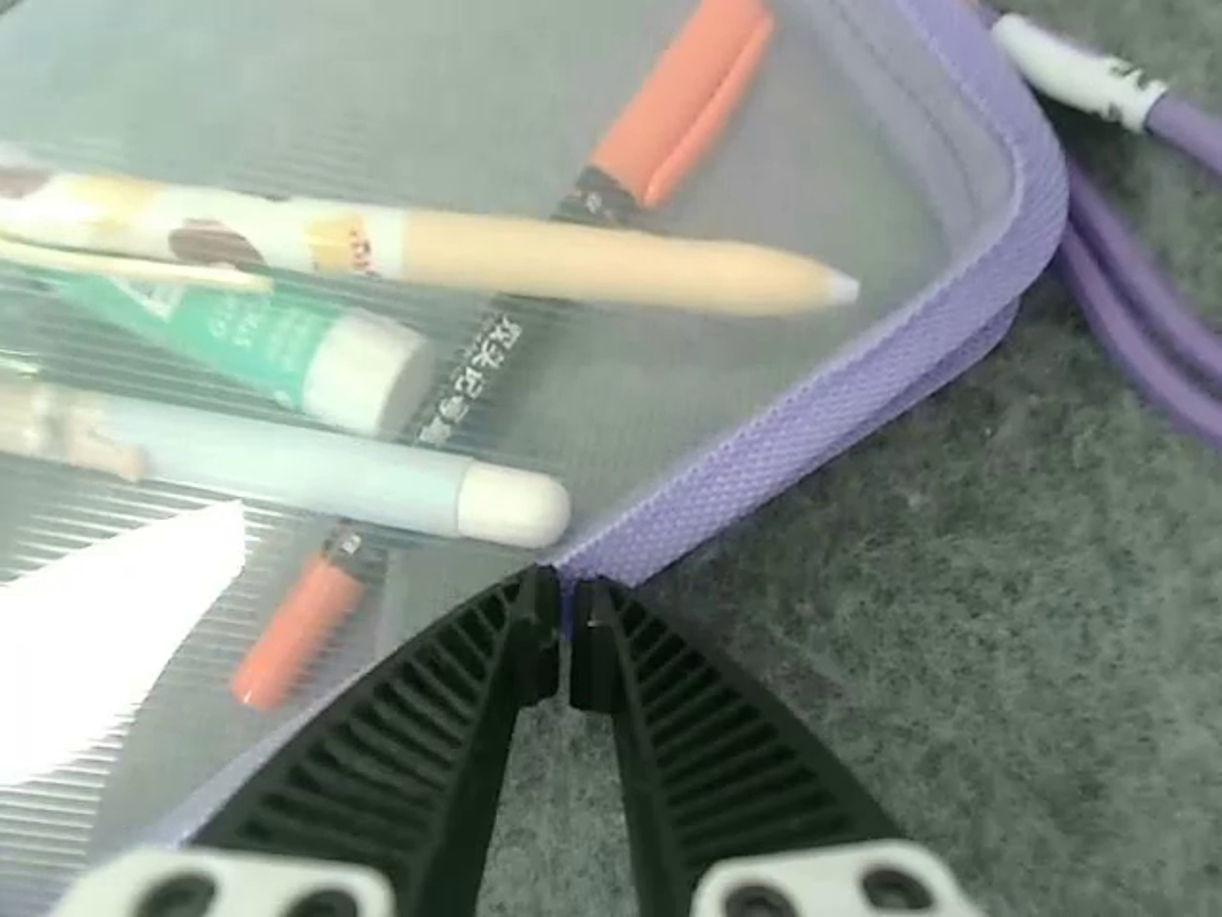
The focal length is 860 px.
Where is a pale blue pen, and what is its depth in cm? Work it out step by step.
Pixel: (306, 488)
Opposite edges: (275, 505), (290, 426)
Size in pixels = sqrt((290 - 275)^2 + (505 - 426)^2) = 80 px
Real size ≈ 1.2 cm
Depth = focal length * real size / size in pixels = 860 * 1.2 / 80 = 12.9 cm
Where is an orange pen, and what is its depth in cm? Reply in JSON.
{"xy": [678, 107], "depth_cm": 14.2}
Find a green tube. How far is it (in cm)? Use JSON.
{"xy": [247, 344], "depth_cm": 13.4}
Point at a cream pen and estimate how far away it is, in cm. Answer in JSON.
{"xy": [571, 256], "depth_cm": 13.7}
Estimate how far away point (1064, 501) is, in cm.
13.9
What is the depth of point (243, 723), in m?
0.13
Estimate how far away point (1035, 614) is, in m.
0.14
